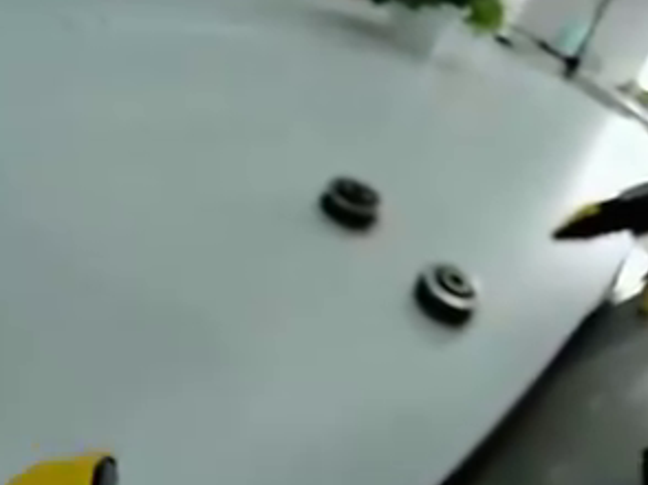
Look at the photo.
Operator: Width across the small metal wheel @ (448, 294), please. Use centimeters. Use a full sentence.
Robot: A grasp on the small metal wheel @ (448, 294) requires a jaw opening of about 3.9cm.
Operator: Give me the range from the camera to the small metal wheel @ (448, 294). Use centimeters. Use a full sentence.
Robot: The depth of the small metal wheel @ (448, 294) is 28.8cm.
